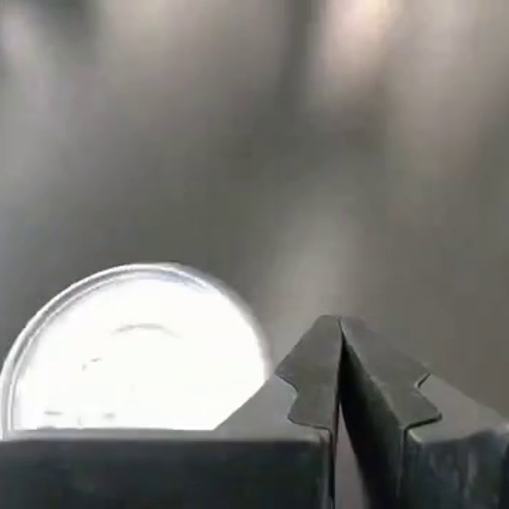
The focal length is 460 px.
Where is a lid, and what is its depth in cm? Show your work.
Position in the image: (133, 352)
Edge pixels: (7, 354), (261, 343)
Span in pixels = sqrt((261 - 7)^2 + (354 - 343)^2) = 254 px
True span: about 9.7 cm
Distance = focal length * true span / span in pixels = 460 * 9.7 / 254 = 17.6 cm
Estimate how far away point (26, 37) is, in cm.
24.0
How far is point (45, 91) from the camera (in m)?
0.226
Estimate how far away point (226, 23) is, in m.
0.258
